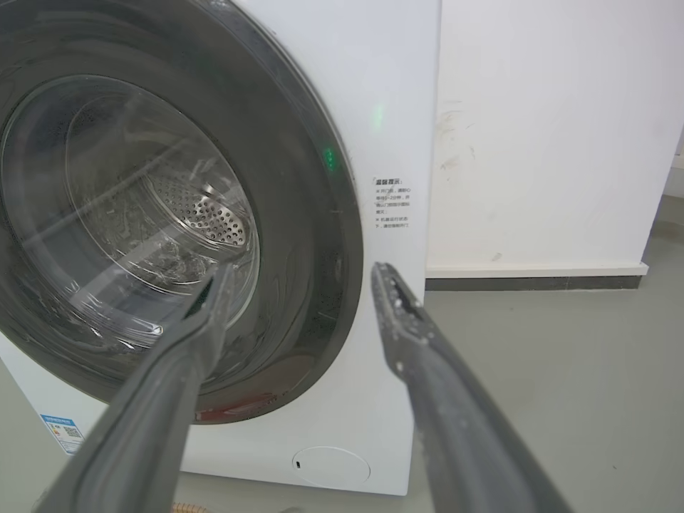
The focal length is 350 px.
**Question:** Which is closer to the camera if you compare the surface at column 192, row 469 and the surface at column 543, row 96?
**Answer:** That's the surface at column 192, row 469.

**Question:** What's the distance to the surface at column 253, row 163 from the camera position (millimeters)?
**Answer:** Maybe 273 millimetres.

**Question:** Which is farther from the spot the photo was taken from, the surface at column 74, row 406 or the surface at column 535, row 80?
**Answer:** The surface at column 535, row 80 is the farther one.

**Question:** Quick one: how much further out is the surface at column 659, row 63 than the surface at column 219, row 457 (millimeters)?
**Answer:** Just about 211 millimetres.

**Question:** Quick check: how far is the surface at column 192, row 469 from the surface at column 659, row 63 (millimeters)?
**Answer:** They're about 1177 millimetres apart.

